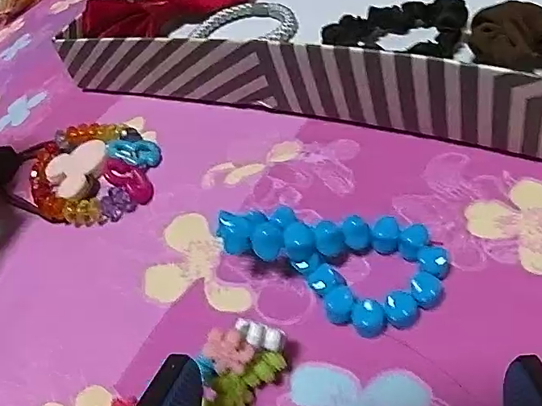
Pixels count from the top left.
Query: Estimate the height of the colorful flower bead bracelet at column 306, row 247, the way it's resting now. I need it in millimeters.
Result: 17
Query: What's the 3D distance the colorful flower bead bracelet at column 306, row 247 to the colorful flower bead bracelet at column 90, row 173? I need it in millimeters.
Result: 115
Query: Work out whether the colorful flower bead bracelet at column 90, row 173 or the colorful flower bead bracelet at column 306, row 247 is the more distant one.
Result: colorful flower bead bracelet at column 90, row 173
